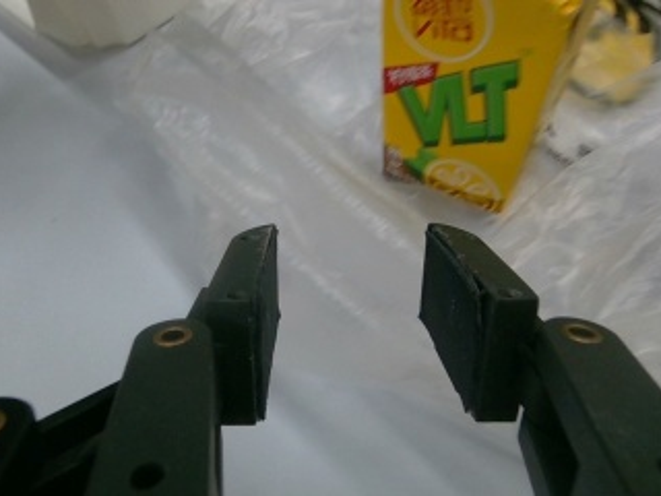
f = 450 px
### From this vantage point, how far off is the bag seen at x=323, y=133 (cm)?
25.5 cm

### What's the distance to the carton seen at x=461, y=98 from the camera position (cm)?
17.2 cm

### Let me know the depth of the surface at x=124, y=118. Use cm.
28.6 cm

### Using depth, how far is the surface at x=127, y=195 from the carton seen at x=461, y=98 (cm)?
18.4 cm

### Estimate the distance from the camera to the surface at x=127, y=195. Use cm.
25.0 cm

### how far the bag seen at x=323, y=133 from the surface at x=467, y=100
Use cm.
10.2 cm

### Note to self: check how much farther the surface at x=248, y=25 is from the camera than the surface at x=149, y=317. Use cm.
11.4 cm

